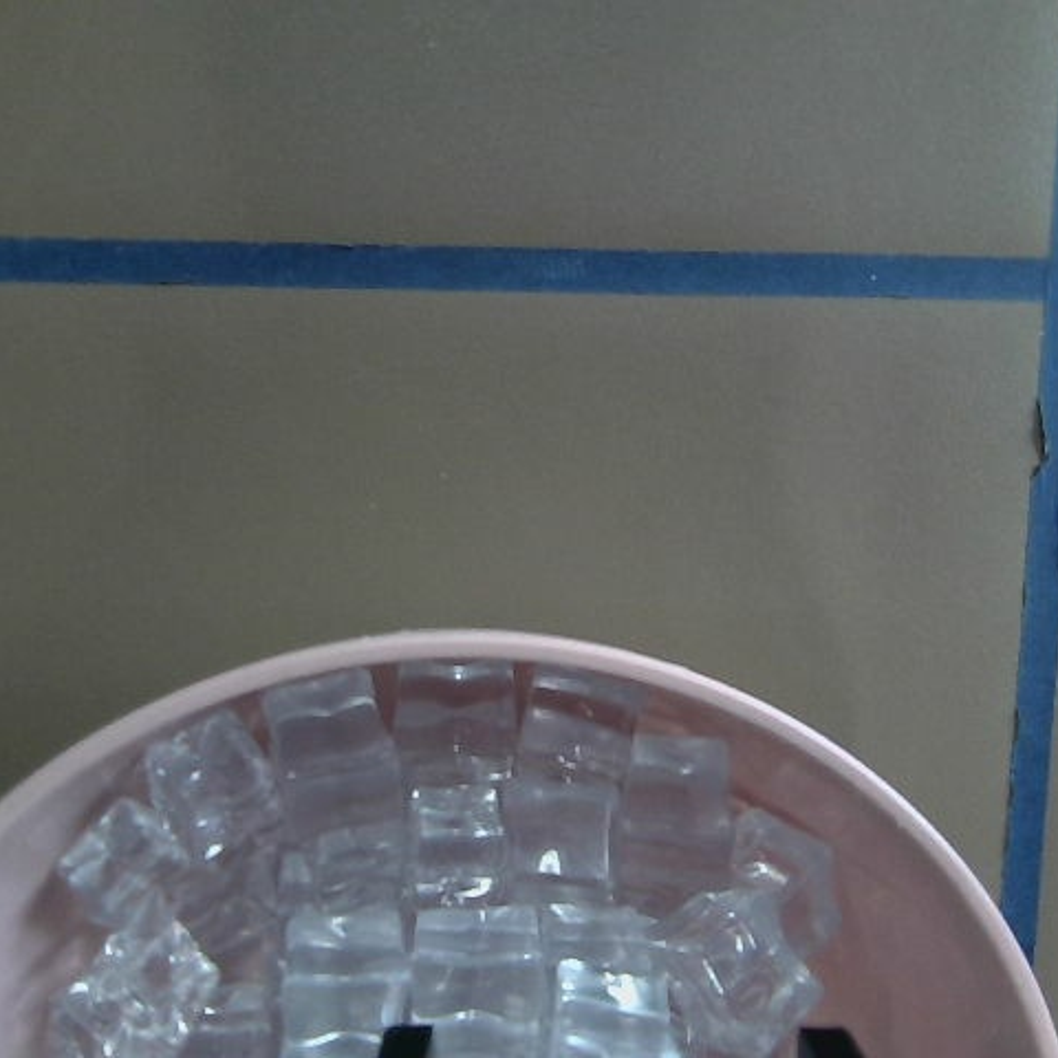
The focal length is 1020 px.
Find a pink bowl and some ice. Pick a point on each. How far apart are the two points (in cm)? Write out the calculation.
Pink bowl: pixel (924, 970), depth ≈ 18.8 cm
Ice: pixel (124, 854), depth ≈ 19.3 cm
Offset across the image ≈ 15.1 cm
Depth offset = 19.3 - 18.8 = 0.5 cm
Straight-line distance = √(offset across the image² + depth offset²) = √(15.1² + 0.5²) = 15.1 cm
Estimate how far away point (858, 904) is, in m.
0.20
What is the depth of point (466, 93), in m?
0.23
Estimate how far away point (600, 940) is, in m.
0.20
